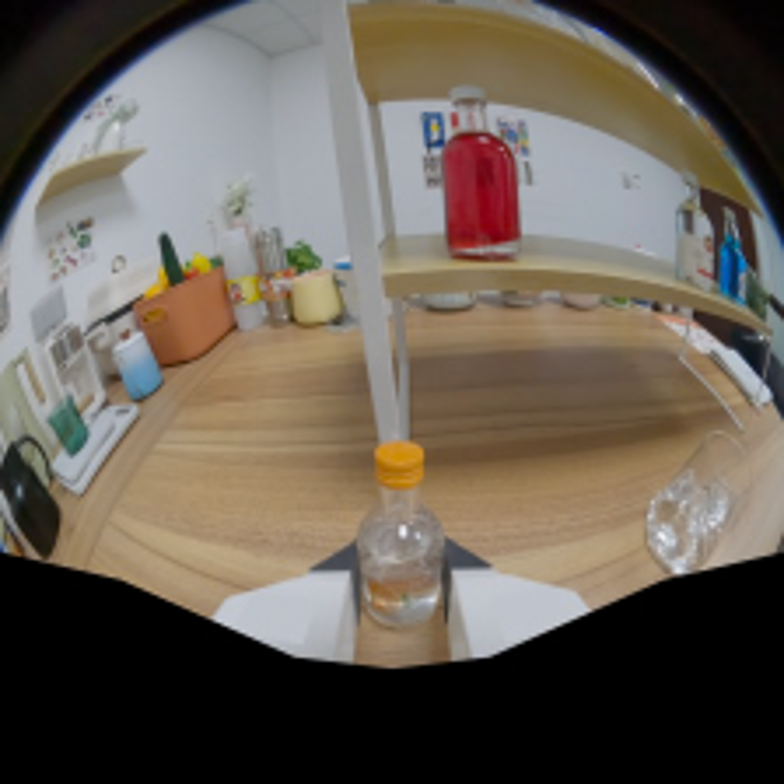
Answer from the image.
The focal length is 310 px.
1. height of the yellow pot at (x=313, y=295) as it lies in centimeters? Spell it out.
Nine centimetres
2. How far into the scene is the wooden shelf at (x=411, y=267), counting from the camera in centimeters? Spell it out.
Twelve centimetres
